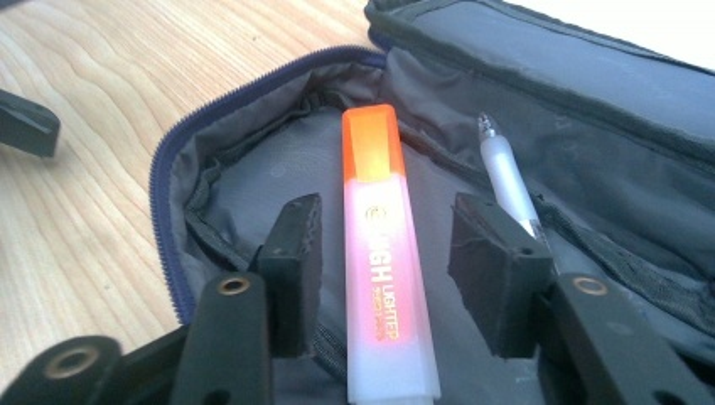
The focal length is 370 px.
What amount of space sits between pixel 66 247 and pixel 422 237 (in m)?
0.157

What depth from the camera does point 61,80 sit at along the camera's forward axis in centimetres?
22.9

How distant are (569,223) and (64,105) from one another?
0.897ft

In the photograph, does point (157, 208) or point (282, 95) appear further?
point (282, 95)

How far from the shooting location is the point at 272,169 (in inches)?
6.47

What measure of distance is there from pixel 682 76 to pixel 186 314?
0.212 metres

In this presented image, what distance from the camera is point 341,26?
23.9cm

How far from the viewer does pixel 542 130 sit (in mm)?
147

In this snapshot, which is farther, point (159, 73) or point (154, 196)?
point (159, 73)

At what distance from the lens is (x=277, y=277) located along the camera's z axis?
7.2 centimetres

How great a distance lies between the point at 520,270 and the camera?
71mm

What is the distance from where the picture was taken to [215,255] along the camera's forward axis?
13.5 centimetres

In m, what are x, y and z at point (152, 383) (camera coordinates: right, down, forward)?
(-0.034, 0.030, 0.060)

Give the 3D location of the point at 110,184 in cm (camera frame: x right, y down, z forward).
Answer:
(-12.2, -0.9, 18.1)

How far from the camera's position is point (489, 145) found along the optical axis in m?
0.147

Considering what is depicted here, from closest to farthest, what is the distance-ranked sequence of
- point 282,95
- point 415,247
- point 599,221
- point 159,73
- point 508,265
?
point 508,265
point 415,247
point 599,221
point 282,95
point 159,73

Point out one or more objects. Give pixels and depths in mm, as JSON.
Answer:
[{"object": "orange highlighter", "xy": [383, 279], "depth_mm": 115}, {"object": "white pen", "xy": [506, 181], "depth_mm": 138}, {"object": "open pencil case", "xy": [253, 169], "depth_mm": 164}]

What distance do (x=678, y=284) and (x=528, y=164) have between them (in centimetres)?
6.6
